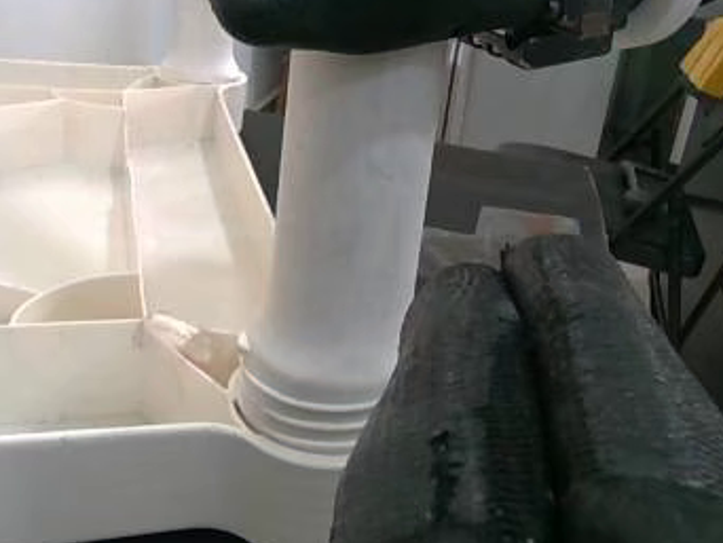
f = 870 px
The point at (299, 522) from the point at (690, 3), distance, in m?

0.174 m

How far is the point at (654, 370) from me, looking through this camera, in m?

0.068 m

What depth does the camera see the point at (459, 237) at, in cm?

49.3 cm

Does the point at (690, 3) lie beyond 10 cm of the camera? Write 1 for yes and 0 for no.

1

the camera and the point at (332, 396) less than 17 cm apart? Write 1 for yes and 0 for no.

0

